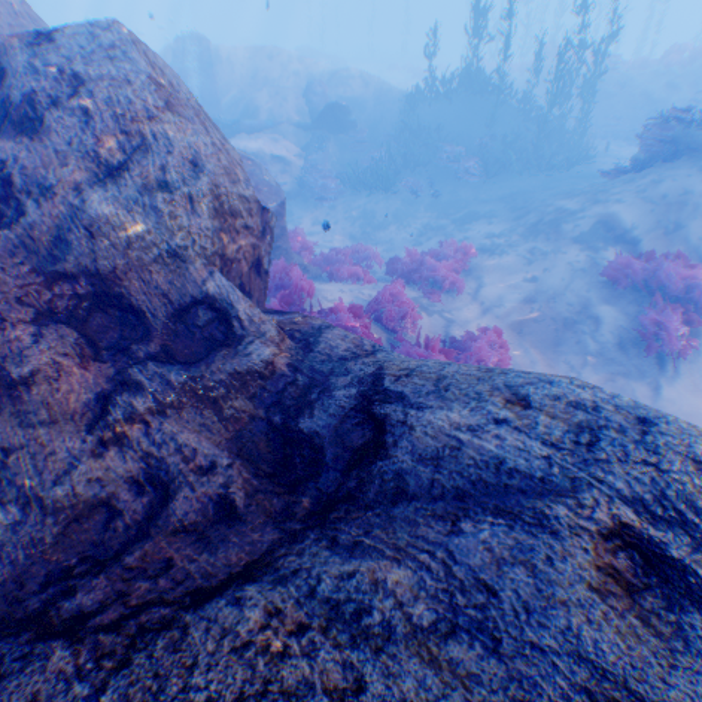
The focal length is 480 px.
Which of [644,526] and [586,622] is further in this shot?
[644,526]

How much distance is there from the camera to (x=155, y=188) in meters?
4.65

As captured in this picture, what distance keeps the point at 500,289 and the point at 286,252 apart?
5.37m

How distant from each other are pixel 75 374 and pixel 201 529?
1563 mm

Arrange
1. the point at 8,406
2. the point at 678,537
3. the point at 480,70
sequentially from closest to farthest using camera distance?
the point at 678,537
the point at 8,406
the point at 480,70

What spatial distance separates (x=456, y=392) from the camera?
354cm

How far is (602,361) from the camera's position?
9.48 meters

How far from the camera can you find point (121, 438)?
3679mm

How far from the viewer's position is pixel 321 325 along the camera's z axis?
5325mm

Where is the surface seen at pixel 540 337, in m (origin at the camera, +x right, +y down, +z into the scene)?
(4.14, -0.29, 10.23)

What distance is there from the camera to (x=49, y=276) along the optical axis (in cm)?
427

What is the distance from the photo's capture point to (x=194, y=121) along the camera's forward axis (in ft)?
18.2

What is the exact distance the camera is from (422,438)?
3301mm

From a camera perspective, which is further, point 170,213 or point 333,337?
point 333,337

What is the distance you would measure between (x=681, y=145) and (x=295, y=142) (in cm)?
1469

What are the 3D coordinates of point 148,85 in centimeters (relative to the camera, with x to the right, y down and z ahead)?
(-212, -279, 510)

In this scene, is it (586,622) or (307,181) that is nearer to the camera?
(586,622)

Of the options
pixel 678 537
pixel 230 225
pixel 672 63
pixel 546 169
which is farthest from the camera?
pixel 672 63

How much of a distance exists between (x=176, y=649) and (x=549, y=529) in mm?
2072

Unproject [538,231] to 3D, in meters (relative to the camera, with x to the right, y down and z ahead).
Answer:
(5.46, -3.45, 13.60)

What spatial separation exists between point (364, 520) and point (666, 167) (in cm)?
1466

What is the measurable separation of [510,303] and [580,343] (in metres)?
1.98

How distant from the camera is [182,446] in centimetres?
370
